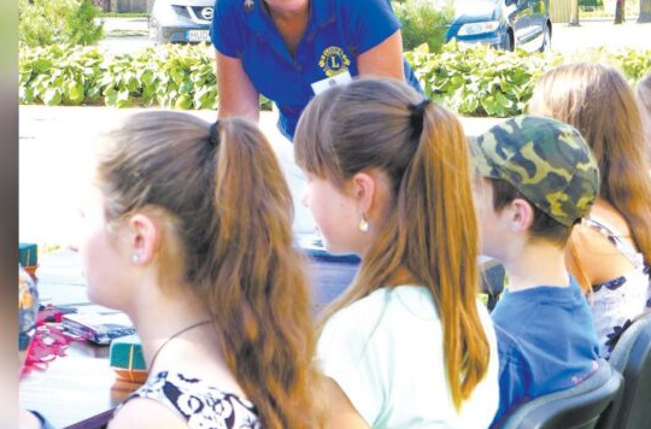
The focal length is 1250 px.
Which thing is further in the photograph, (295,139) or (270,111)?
(270,111)

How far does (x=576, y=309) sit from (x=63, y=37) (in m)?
13.6

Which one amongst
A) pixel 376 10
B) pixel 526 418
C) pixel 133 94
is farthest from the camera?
pixel 133 94

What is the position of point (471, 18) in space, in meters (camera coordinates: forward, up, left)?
(13.21, 2.07, -1.55)

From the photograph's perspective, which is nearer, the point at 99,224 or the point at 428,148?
the point at 99,224

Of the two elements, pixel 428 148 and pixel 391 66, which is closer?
pixel 428 148

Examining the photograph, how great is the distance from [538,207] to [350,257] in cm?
54

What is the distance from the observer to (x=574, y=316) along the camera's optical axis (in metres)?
2.12

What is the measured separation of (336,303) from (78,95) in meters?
11.1

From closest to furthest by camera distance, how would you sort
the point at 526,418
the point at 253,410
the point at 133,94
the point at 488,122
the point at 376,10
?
the point at 253,410
the point at 526,418
the point at 376,10
the point at 488,122
the point at 133,94

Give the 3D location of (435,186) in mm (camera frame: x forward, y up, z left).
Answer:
(1828, 41, -161)

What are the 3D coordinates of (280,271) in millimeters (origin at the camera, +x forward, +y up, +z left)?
(1484, -68, 53)

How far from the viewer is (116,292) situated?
4.88 feet

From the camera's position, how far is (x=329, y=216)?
6.29ft

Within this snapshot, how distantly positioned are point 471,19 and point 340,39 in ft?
34.0

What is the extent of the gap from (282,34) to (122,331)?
1.05 m

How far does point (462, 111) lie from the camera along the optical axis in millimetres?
10965

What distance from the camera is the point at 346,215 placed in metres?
1.90

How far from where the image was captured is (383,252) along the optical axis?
1830 millimetres

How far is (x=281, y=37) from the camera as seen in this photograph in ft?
10.3

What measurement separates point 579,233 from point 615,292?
0.14m

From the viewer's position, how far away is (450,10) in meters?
13.0

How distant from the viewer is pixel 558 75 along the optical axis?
9.19 ft
